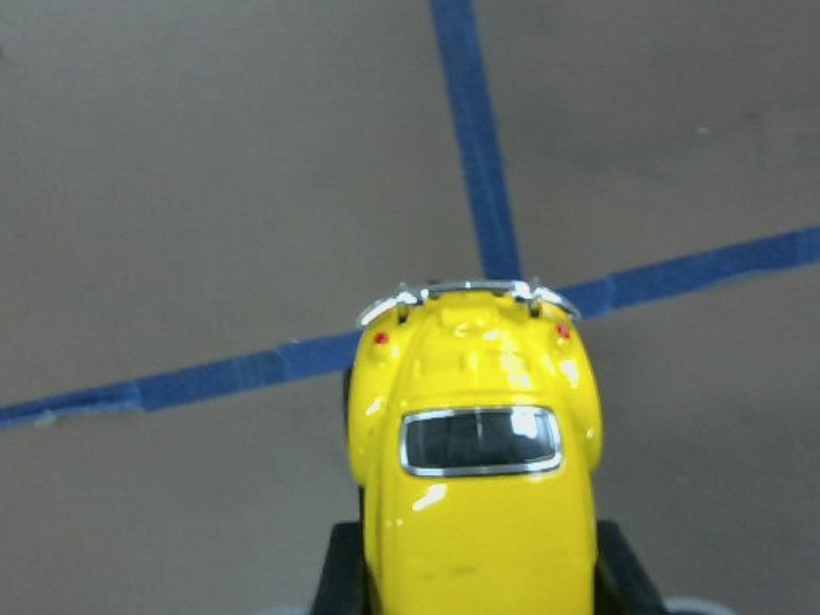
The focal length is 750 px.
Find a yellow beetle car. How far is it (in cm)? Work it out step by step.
Pixel: (474, 408)
Opposite edges: (357, 480), (589, 480)
Apparent span = 589 - 357 = 232 px
True span ≈ 4.1 cm
Distance = focal length × true span / apparent span = 750 × 4.1 / 232 = 13.3 cm
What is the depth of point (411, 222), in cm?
19.3
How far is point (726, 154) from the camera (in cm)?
19.0
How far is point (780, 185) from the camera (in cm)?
19.2
